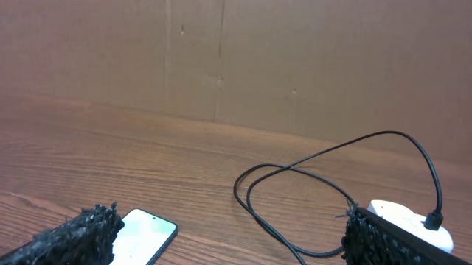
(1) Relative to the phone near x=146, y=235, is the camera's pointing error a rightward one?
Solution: yes
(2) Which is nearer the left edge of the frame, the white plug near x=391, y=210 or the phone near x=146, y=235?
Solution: the phone
